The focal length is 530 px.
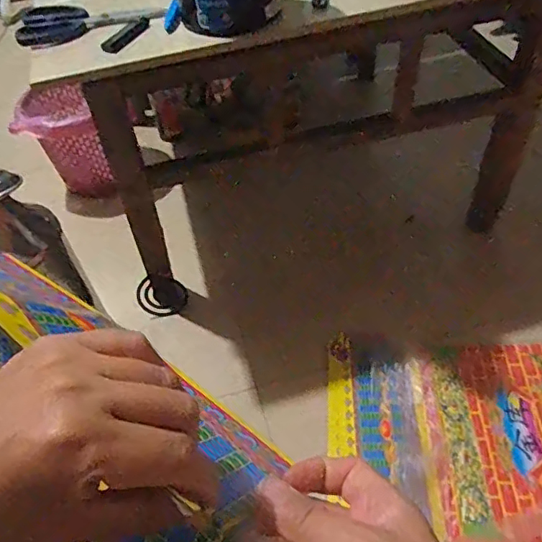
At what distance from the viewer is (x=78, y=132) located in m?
1.178

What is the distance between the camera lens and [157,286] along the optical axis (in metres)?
0.998

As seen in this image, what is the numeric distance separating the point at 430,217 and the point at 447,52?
303mm

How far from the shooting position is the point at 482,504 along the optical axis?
75.8cm

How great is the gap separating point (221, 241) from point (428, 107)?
469 mm

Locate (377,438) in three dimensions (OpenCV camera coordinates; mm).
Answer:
(169, 264, 831)

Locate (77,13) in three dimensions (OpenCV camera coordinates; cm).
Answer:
(-25.1, -33.5, 68.3)

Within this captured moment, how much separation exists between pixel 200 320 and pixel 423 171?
1.702 ft

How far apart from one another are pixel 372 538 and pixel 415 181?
871mm

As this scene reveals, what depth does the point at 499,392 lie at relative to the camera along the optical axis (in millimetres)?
873

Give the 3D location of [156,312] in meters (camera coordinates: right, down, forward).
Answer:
(-0.224, 0.081, 1.027)

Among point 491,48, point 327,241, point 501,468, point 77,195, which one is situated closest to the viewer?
point 501,468

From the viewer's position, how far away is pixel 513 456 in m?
0.804

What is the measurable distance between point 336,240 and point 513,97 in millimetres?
396

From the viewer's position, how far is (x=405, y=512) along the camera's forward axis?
0.804 ft

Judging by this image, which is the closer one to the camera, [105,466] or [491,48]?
[105,466]

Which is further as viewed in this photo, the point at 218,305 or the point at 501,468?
the point at 218,305

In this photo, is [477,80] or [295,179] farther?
[295,179]

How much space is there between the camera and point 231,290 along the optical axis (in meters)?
1.052

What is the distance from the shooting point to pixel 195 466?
21.6cm

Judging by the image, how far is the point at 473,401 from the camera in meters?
0.868

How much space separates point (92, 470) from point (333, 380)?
2.468ft

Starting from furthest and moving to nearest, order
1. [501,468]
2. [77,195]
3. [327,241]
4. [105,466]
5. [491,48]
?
[77,195]
[327,241]
[491,48]
[501,468]
[105,466]
